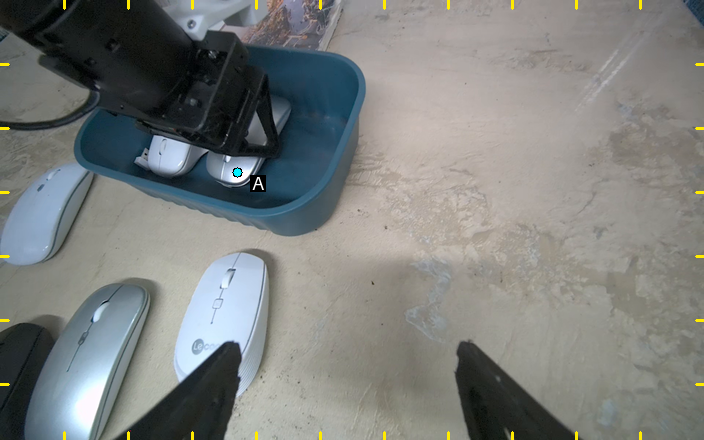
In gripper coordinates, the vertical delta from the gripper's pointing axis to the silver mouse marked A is 15 mm up.
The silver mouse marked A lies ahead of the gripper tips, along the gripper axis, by 179 mm.
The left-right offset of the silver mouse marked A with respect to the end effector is 114 mm to the left.
